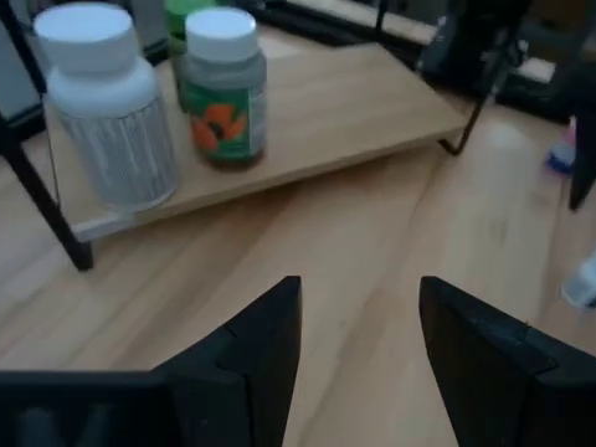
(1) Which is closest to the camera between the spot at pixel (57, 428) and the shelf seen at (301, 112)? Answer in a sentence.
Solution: It's the spot at pixel (57, 428).
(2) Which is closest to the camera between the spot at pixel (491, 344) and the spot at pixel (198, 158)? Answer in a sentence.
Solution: It's the spot at pixel (491, 344).
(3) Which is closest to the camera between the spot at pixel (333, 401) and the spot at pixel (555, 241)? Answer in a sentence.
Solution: It's the spot at pixel (333, 401).
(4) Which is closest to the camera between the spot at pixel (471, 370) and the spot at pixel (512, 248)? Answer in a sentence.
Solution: It's the spot at pixel (471, 370).
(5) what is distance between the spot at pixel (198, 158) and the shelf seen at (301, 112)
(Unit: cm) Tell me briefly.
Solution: About 12.3cm apart.
